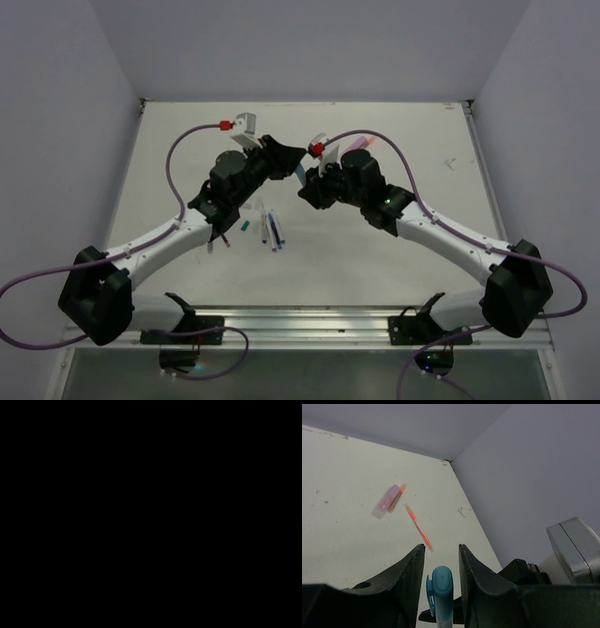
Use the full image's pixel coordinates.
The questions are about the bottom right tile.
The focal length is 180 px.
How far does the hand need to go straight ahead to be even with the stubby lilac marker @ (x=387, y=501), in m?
roughly 0.253 m
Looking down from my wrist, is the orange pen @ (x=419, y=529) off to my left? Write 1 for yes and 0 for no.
1
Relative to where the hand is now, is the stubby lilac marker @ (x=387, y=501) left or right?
left
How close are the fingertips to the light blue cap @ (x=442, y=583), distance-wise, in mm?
roughly 40 mm
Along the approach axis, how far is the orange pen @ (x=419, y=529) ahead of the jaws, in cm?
roughly 23.2 cm
